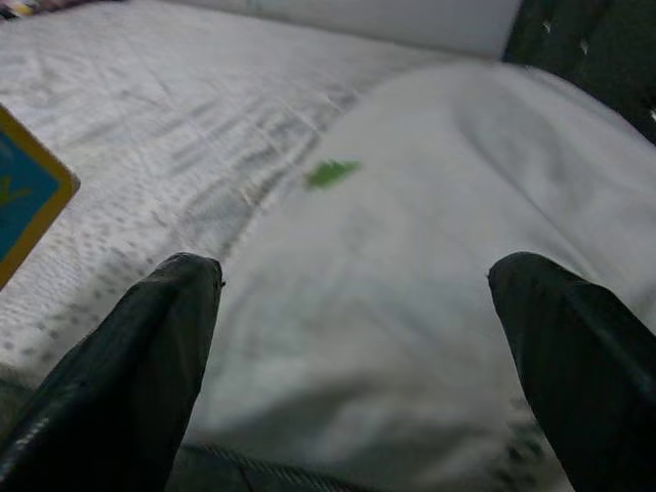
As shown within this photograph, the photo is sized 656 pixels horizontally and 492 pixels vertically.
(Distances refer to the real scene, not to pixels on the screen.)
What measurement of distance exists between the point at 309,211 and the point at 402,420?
0.472 ft

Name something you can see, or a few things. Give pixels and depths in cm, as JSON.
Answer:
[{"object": "pillow", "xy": [410, 267], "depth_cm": 21.9}]

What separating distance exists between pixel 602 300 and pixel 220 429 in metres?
0.211

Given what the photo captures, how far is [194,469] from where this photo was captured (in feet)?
0.873

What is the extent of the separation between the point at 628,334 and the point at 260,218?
1.471 ft

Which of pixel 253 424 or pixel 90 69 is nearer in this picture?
pixel 253 424

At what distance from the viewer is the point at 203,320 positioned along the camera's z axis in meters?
0.091

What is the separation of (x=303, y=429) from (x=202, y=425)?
2.26 inches

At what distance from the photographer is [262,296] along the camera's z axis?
0.242 metres

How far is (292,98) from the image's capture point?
2.681 ft

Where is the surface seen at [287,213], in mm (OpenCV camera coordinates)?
(-29, -19, 294)

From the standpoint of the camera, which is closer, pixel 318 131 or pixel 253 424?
pixel 253 424

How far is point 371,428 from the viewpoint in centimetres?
20.9

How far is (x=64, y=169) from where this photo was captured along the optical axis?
358 mm

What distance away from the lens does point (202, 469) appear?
264 millimetres

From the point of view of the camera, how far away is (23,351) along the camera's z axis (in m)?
0.320

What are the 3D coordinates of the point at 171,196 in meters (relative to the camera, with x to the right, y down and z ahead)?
(-0.189, -0.054, 0.502)

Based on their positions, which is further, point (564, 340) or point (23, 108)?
point (23, 108)
